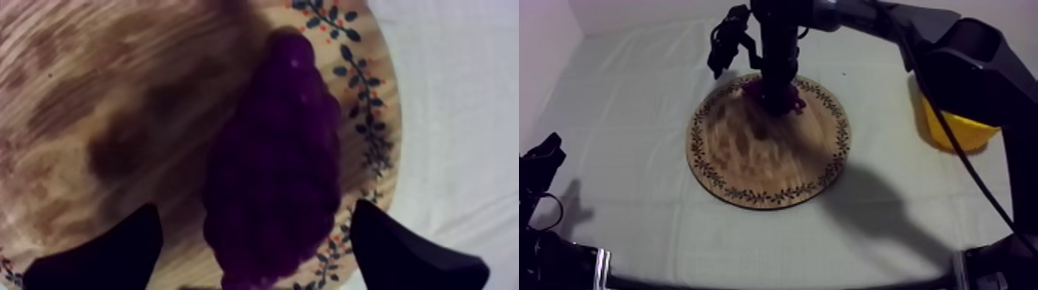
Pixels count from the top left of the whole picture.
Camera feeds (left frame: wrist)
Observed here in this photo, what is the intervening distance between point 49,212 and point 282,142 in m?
0.148

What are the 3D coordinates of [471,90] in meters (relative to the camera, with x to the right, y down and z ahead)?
(0.138, -0.038, 0.167)

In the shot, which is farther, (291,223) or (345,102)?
(345,102)

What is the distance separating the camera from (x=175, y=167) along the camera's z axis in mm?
151

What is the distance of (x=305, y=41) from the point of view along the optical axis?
115 millimetres

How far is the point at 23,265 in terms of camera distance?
0.480ft

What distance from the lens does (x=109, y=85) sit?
13.1cm

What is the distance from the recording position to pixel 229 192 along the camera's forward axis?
11.5 centimetres

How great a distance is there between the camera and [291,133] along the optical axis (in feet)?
0.365

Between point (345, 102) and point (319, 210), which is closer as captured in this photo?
point (319, 210)

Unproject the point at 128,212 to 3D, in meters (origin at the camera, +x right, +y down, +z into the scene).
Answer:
(-0.079, 0.037, 0.154)

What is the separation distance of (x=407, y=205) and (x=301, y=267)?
0.083 meters

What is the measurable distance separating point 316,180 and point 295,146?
0.055 feet

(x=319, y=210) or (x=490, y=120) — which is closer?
(x=319, y=210)

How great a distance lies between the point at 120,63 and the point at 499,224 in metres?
0.335

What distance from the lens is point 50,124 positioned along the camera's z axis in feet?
0.427

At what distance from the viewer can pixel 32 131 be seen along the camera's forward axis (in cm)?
12.9
